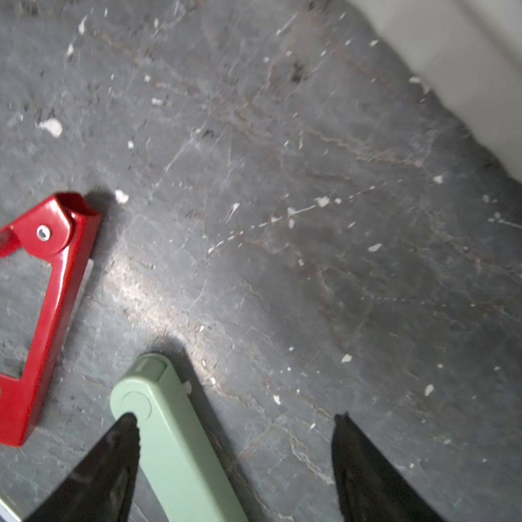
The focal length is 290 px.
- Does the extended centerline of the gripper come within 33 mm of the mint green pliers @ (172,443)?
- no
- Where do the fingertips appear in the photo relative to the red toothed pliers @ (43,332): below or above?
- In the photo, the fingertips are below the red toothed pliers @ (43,332).
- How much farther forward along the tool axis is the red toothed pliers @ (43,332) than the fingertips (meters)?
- Close to 0.063 m.
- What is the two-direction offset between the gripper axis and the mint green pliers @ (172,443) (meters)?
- Move the gripper 0.037 m left and 0.063 m down.
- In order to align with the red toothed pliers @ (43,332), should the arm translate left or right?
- My answer: left.
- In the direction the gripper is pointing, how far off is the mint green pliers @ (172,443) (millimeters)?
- 36 mm forward.
